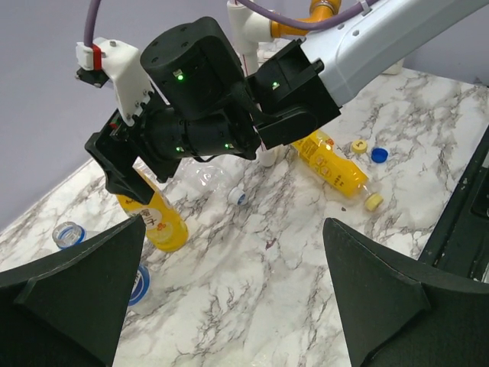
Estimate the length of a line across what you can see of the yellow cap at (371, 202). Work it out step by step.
Physical span ≈ 3.2 cm
Edge pixels: (366, 208), (380, 195)
Apparent span = √((380 − 366)² + (208 − 195)²) = 19 px
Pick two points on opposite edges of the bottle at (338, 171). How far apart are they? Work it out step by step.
Physical span ≈ 5.4 cm
Edge pixels: (328, 182), (350, 160)
Apparent span = √((350 − 328)² + (182 − 160)²) = 31 px
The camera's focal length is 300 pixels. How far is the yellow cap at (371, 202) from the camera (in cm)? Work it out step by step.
Depth = focal length × physical span / apparent span = 300 × 3.2 / 19 = 50.5 cm
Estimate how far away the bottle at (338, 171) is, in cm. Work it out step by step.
Depth = focal length × physical span / apparent span = 300 × 5.4 / 31 = 52.3 cm
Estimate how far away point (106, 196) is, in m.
0.66
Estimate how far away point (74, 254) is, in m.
0.09
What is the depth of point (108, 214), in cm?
62.7
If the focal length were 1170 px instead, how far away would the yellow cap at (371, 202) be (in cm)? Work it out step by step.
Depth = focal length × physical span / apparent span = 1170 × 3.2 / 19 = 197.1 cm
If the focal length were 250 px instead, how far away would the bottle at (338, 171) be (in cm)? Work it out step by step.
Depth = focal length × physical span / apparent span = 250 × 5.4 / 31 = 43.5 cm
